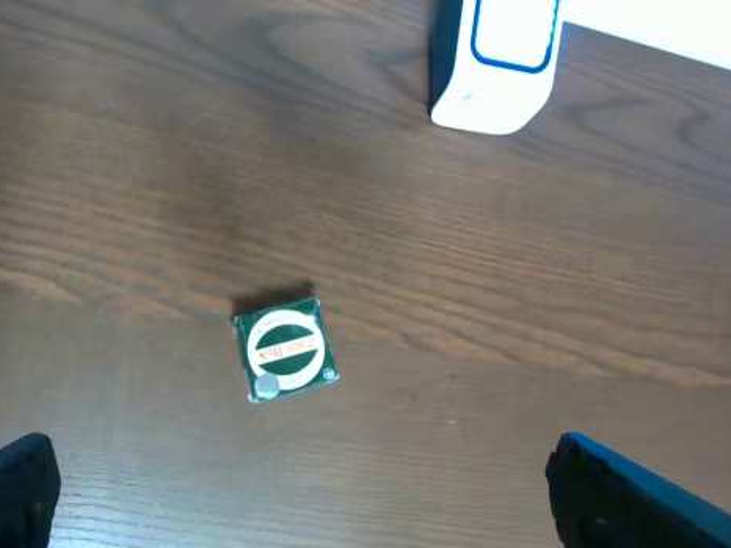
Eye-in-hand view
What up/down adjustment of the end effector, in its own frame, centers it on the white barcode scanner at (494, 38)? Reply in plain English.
The up/down move of the end effector in its own frame that lines it up with the white barcode scanner at (494, 38) is 70mm up.
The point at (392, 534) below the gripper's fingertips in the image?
Yes.
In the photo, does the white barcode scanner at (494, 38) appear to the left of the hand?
no
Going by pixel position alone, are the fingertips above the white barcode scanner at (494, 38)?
No.
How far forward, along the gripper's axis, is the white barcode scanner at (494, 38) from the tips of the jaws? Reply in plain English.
The approach-axis offset between the TCP and the white barcode scanner at (494, 38) is 374mm.
